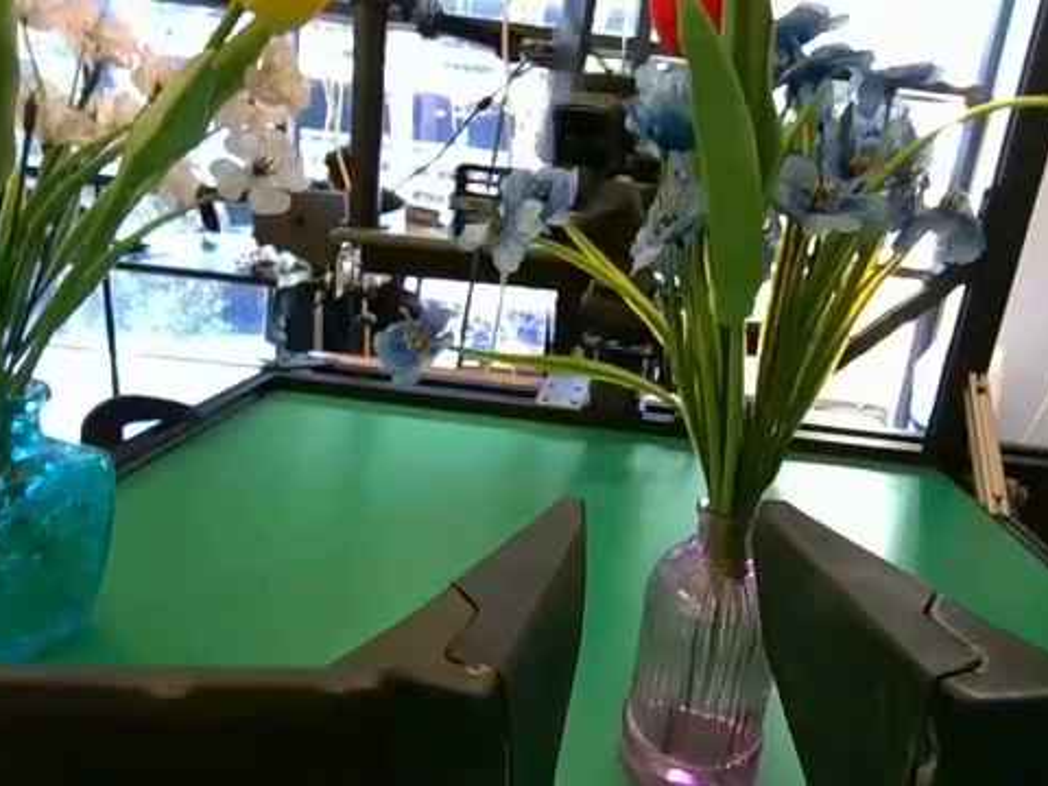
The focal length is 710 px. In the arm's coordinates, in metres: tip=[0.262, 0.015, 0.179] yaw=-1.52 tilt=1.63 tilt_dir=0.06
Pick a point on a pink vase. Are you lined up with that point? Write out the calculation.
Pink vase: at (697, 677)
Where the gripper would land if it went straight down: below the picture
Offset right in the picture ≈ 0.043 m
Offset up in the picture ≈ 0.149 m
Picture right, in the arm's axes = (cos(yaw), sin(yaw)) = (cos(-1.52), sin(-1.52)) = (0.051, -0.999)
Picture up, in the arm's axes = (-sin(yaw), cos(yaw)) = (0.999, 0.051)
Move = offset right × picture right + offset up × picture up = 0.043 × (0.051, -0.999) + 0.149 × (0.999, 0.051) = (0.151, -0.035) m
New position = tip + move = (0.262, 0.015) + (0.151, -0.035) = (0.413, -0.020) m
Length of the move = √(0.151² + (-0.035)²) = 0.155 m
Lined up (within 0.02 m)? 0.155 ≥ 0.02, so no
